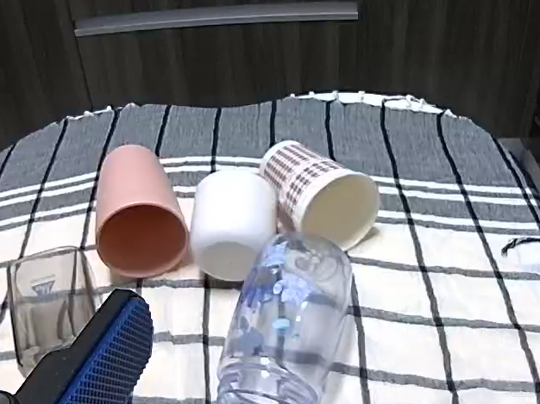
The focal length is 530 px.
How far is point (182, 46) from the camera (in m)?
1.03
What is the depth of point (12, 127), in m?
1.10
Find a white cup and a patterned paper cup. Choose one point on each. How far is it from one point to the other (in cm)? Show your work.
White cup: pixel (234, 226), depth: about 37.1 cm
Patterned paper cup: pixel (320, 192), depth: about 38.8 cm
Gap in the image plane: about 6.5 cm
Depth gap = 38.8 - 37.1 = 1.7 cm
Distance = sqrt(gap in the image plane^2 + depth gap^2) = sqrt(6.5^2 + 1.7^2) = 6.7 cm
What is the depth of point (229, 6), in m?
1.00
